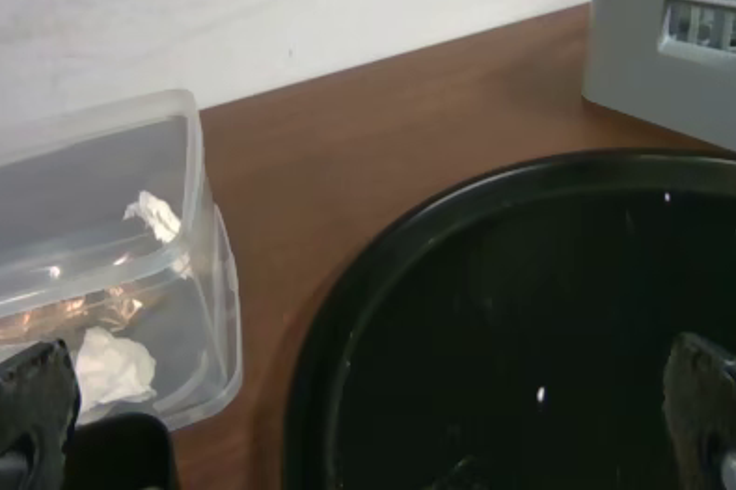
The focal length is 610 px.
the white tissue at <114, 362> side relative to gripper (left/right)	Left.
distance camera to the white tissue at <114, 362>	287 millimeters.
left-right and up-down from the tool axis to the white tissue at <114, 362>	Left: 124 millimeters and down: 142 millimeters.
